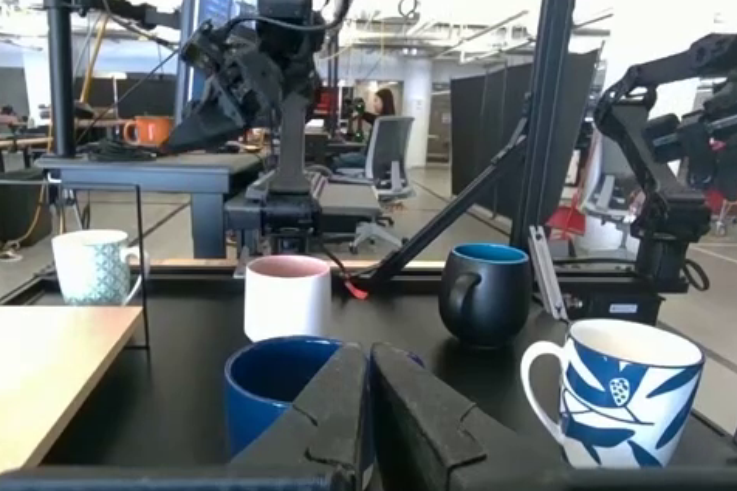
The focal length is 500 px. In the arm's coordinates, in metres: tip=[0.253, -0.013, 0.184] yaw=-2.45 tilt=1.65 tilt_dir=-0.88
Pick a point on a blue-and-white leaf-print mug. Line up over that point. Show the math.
Blue-and-white leaf-print mug: at (632, 364)
Going straight down, the gripper lands: below the picture
Offset right in the picture ~ 0.188 m
Offset up in the picture ~ 0.187 m
Picture right, in the arm's axes = (cos(yaw), sin(yaw)) = (cos(-2.45), sin(-2.45)) = (-0.770, -0.638)
Picture up, in the arm's axes = (-sin(yaw), cos(yaw)) = (0.638, -0.770)
Move = offset right * picture right + offset up * picture up = 0.188 * (-0.770, -0.638) + 0.187 * (0.638, -0.770) = (-0.025, -0.264) m
Goal = tip + move = (0.253, -0.013) + (-0.025, -0.264) = (0.228, -0.277) m
Length of the move = sqrt((-0.025)**2 + (-0.264)**2) = 0.265 m
Already lined up (within 0.02 m)? 0.265 >= 0.02, so no
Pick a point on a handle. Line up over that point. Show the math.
Handle: at (542, 347)
Going straight down, the gripper lands: below the picture
Offset right in the picture ~ 0.160 m
Offset up in the picture ~ 0.251 m
Picture right, in the arm's axes = (cos(yaw), sin(yaw)) = (cos(-2.45), sin(-2.45)) = (-0.770, -0.638)
Picture up, in the arm's axes = (-sin(yaw), cos(yaw)) = (0.638, -0.770)
Move = offset right * picture right + offset up * picture up = 0.160 * (-0.770, -0.638) + 0.251 * (0.638, -0.770) = (0.037, -0.295) m
Goal = tip + move = (0.253, -0.013) + (0.037, -0.295) = (0.290, -0.308) m
Length of the move = sqrt(0.037**2 + (-0.295)**2) = 0.297 m
Already lined up (within 0.02 m)? 0.297 >= 0.02, so no
